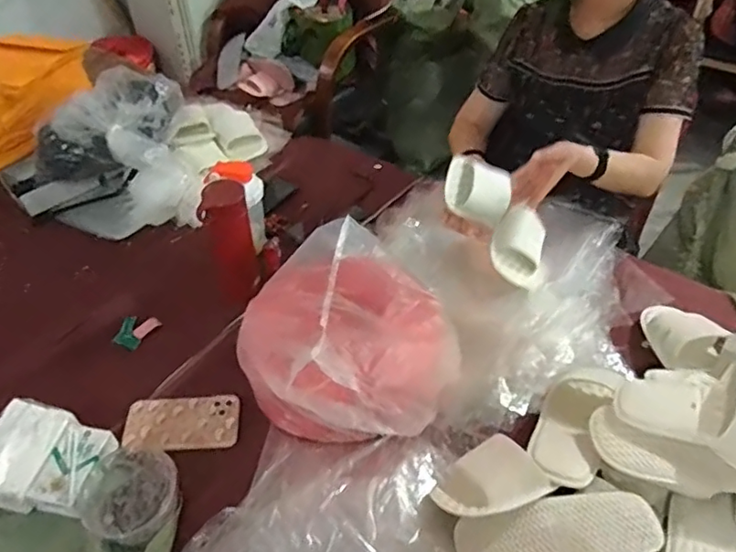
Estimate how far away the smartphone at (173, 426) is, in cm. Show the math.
Edge pixels: (124, 426), (238, 421)
Real size parallel to the image plane: about 17.1 cm
Apparent size = sqrt((238 - 124)^2 + (426 - 421)^2) = 114 px
Focal length: about 570 px
Distance from the camera = focal length * real size / apparent size = 570 * 17.1 / 114 = 85.5 cm
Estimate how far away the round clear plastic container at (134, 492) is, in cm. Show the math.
Edge pixels: (127, 448), (127, 548)
Real size parallel to the image plane: about 13.0 cm
Apparent size = 548 - 448 = 100 px
Distance from the camera = focal length * real size / apparent size = 570 * 13.0 / 100 = 74.1 cm
